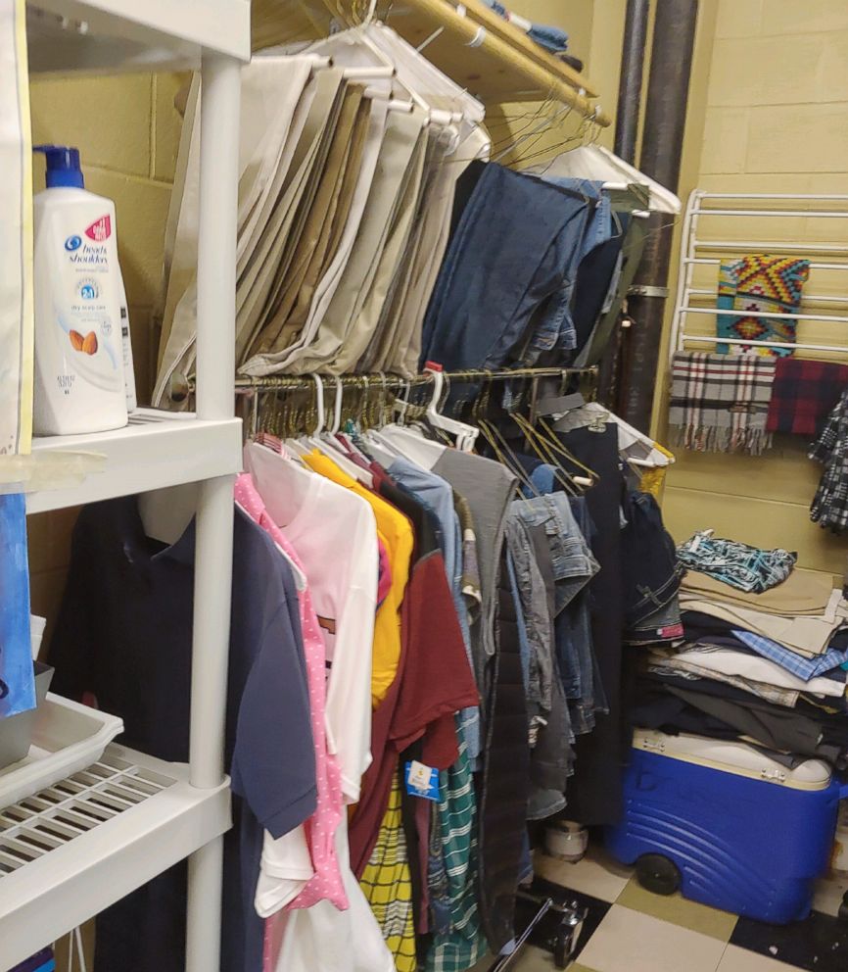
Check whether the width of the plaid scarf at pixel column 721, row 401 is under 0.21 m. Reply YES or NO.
NO
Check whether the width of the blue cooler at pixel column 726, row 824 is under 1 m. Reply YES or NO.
YES
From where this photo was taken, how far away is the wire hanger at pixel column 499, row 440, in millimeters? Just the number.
3029
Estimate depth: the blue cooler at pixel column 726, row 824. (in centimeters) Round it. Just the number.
332
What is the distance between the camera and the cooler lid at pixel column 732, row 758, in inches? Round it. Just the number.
130
